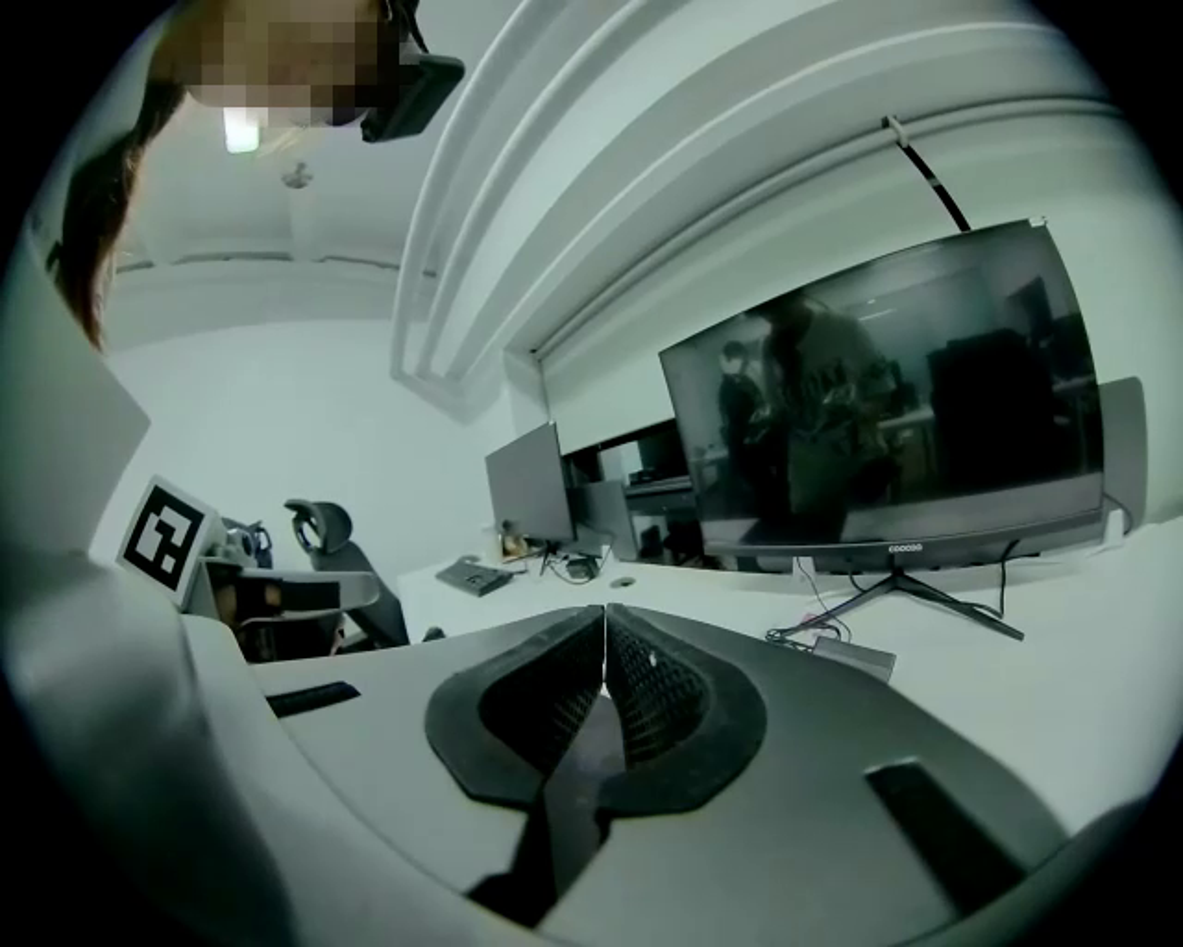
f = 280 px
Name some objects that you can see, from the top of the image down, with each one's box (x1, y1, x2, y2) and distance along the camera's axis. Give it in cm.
- gray monitor: [486, 424, 577, 544], 92.2 cm
- gray monitor: [567, 481, 640, 562], 81.4 cm
- black cable: [765, 557, 852, 644], 30.0 cm
- black keyboard: [436, 560, 512, 597], 80.3 cm
- black cable: [765, 621, 843, 653], 30.5 cm

